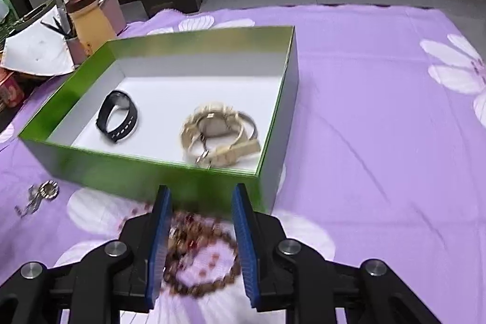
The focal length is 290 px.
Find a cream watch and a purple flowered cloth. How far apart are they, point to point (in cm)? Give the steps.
Cream watch: at (217, 118), depth: about 28.5 cm
Purple flowered cloth: at (412, 165), depth: about 21.4 cm
Gap in the image plane: about 18.6 cm
Depth gap = 28.5 - 21.4 = 7.1 cm
Total distance = sqrt(gap in the image plane^2 + depth gap^2) = sqrt(18.6^2 + 7.1^2) = 19.9 cm
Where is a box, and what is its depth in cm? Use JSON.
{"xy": [173, 74], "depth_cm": 41.2}
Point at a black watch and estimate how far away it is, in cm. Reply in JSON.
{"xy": [120, 100], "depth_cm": 37.3}
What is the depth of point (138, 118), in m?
0.367
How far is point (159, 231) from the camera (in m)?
0.092
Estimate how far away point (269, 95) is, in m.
0.334
